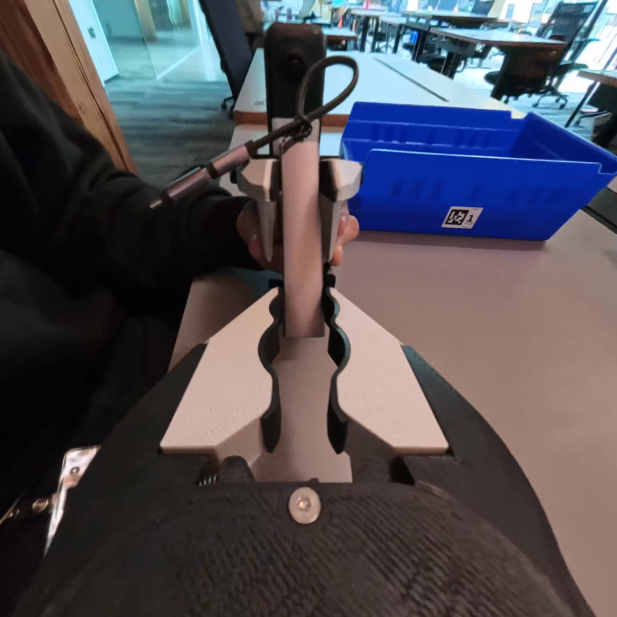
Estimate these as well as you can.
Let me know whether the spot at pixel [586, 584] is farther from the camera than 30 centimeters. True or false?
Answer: False.
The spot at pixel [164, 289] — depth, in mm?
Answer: I'd say 306 millimeters.
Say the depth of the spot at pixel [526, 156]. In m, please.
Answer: Estimated at 0.438 meters.
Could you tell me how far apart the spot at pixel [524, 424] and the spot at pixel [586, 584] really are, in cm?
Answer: Roughly 8.8 centimeters in a straight line.
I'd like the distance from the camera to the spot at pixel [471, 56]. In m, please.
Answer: That's 2.636 meters.
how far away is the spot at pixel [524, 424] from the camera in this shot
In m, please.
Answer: 0.210 meters.
